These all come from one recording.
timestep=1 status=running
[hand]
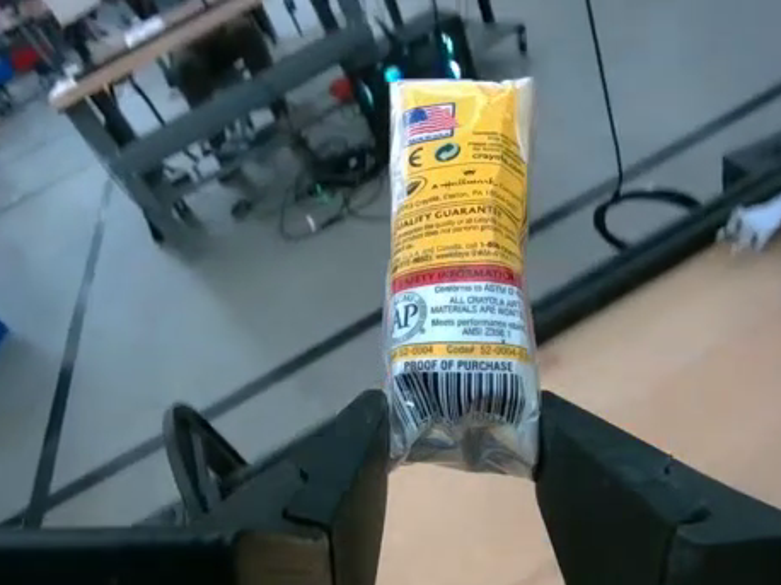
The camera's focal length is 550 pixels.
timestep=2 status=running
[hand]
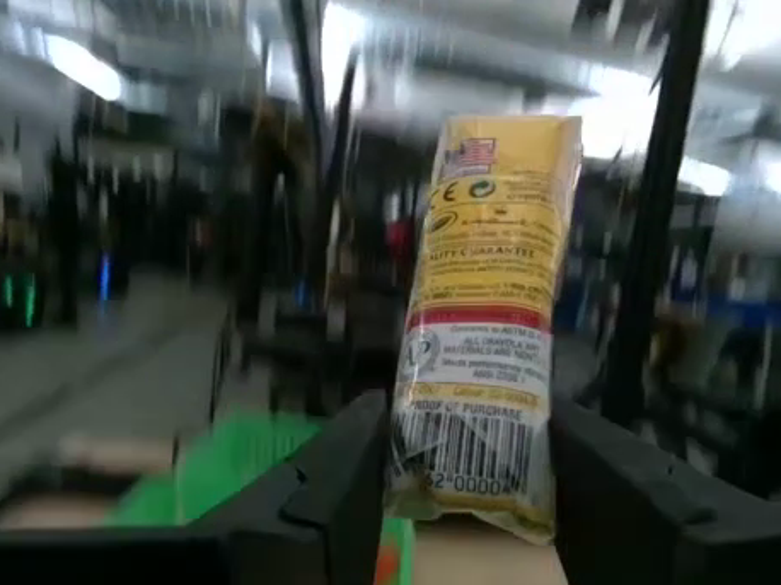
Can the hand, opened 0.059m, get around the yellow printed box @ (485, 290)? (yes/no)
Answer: yes
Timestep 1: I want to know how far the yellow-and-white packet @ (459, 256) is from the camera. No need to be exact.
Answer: 0.10m
